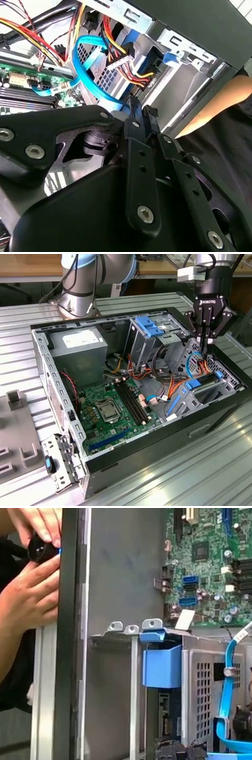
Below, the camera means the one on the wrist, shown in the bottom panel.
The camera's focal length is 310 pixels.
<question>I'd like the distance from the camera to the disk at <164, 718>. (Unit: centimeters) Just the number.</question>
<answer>21.7</answer>
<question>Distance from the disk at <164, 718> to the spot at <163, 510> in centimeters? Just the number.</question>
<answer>28.3</answer>
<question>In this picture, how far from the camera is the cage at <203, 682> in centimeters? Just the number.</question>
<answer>24.1</answer>
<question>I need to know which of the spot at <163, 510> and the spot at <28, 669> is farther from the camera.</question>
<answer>spot at <28, 669></answer>
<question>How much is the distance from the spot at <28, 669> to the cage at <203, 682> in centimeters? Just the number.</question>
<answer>70.1</answer>
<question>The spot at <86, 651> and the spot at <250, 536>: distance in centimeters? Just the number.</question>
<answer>21.6</answer>
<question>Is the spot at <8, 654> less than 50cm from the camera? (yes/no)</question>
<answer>no</answer>
